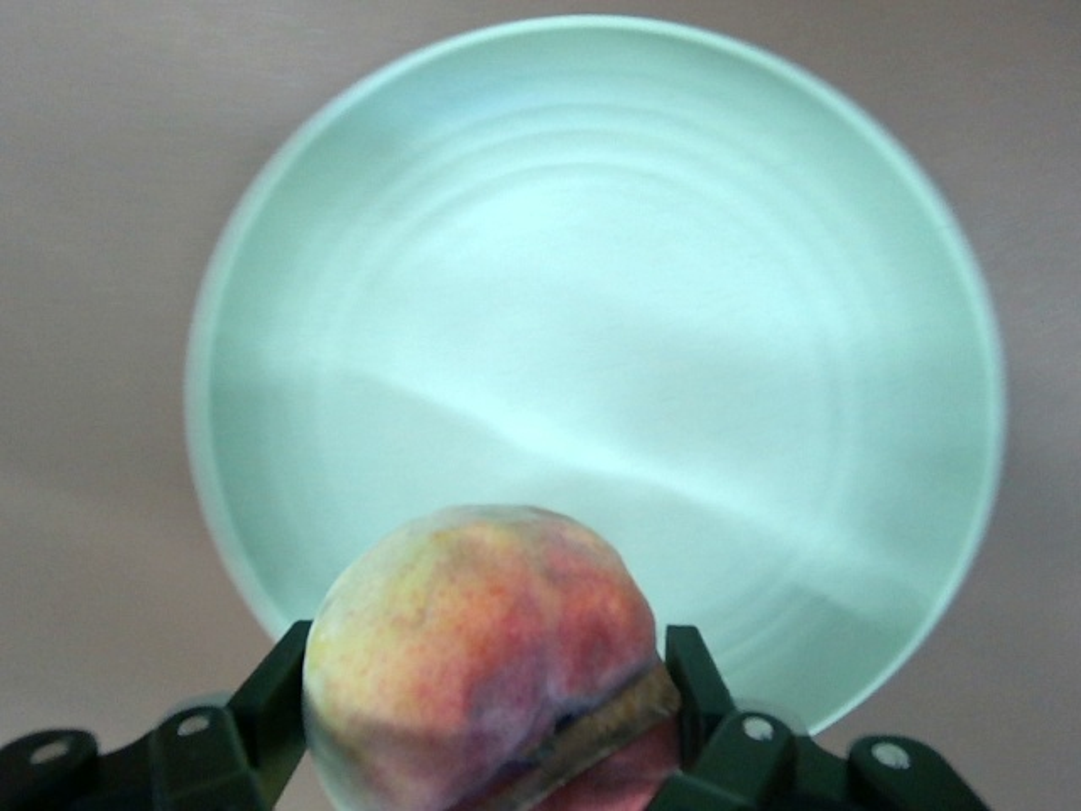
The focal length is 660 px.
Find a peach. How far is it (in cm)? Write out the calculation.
Pixel: (485, 624)
Opposite edges: (314, 756), (606, 542)
Size in the image = √((606 − 314)² + (756 − 542)²) = 362 px
Physical size ≈ 6.8 cm
Depth = focal length × physical size / size in the image = 660 × 6.8 / 362 = 12.4 cm
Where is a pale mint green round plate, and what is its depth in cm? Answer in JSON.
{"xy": [602, 271], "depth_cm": 19.4}
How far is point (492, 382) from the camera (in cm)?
20.5
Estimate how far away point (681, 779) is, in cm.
8.9
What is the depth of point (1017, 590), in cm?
20.8
